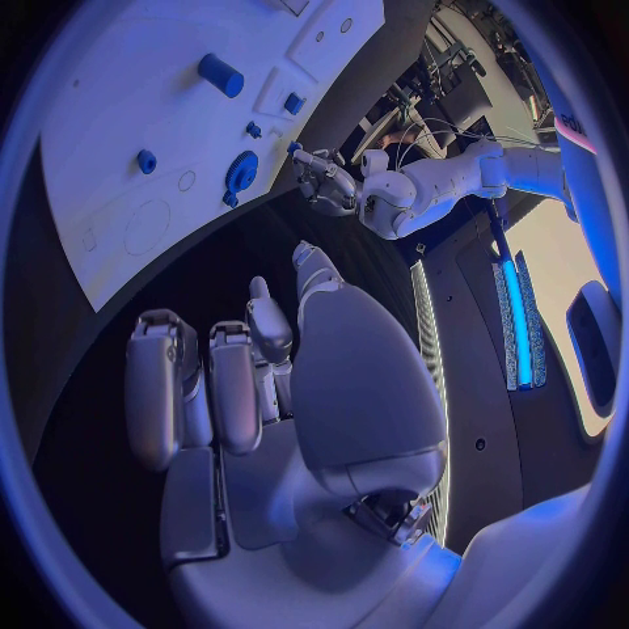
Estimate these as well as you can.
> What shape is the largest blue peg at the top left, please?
A cylinder
> Has the surface at (434, 342) got more than 300 centimetres of space between it and the camera? Yes or no?
No.
> From where this photo was taken, how far away is the surface at (205, 161)? Tell me briefly.
Looks like 15 centimetres.
> Tell me how far it is between the surface at (189, 233) and the round blue knob at (240, 172). Tell me briefly.
It's about 11 centimetres.
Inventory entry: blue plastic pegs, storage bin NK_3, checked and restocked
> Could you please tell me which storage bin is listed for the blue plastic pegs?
NK_3
> When you look at this photo, can you tell me which of the two, the round blue knob at (240, 172) or the surface at (180, 157), is positioned farther away from the camera that took it? Tell me briefly.
The round blue knob at (240, 172) is the farther one.
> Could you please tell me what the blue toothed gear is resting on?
The white board
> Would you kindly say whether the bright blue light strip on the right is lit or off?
It is lit
